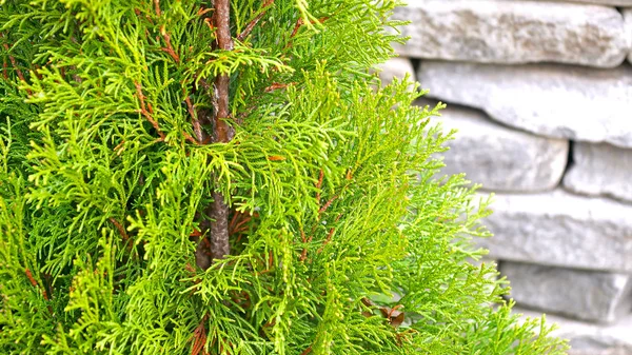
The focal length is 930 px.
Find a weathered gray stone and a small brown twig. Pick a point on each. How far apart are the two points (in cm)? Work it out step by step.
Weathered gray stone: at (501, 154), depth ≈ 145.8 cm
Small brown twig: at (145, 110), depth ≈ 83.7 cm
Gap across the image ≈ 44.5 cm
Depth gap = 145.8 − 83.7 = 62.1 cm
Straight-line distance = √(gap across the image² + depth gap²) = √(44.5² + 62.1²) = 76.4 cm
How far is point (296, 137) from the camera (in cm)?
83.1
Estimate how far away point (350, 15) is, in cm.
88.4
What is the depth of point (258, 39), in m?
0.903
